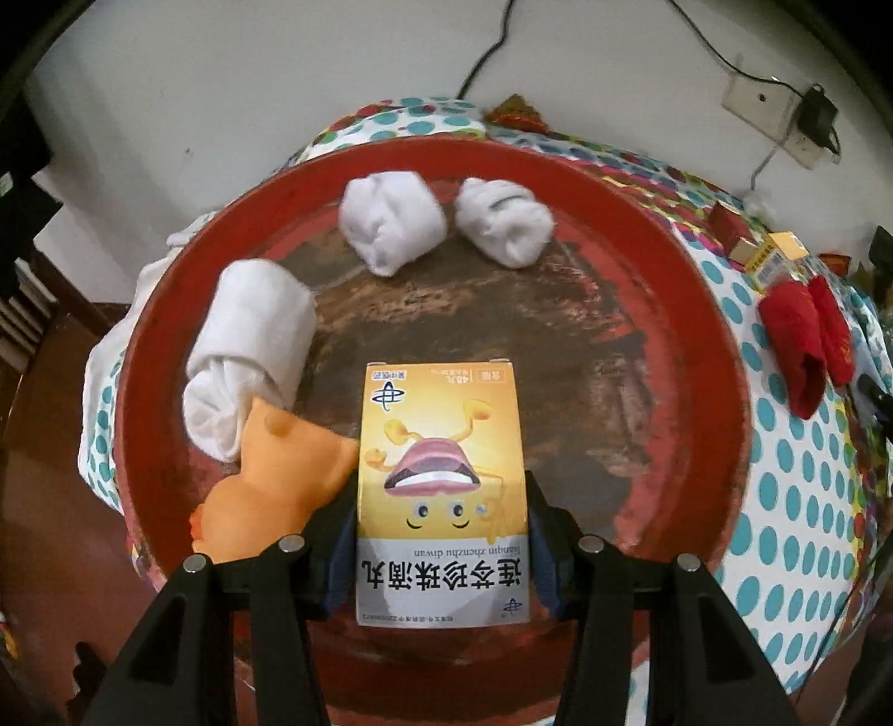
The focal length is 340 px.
Operator: Ignoring the half of the frame that the orange toy animal is missing from, which half remains to look at, right or left?
Robot: left
Operator: Which side of the frame, right or left, is free of the orange toy animal?
Robot: right
Operator: Drag the red tray near (615, 336) horizontally toward the nearest side edge of the frame. Which of its sides is at the front, right or left?
Robot: right
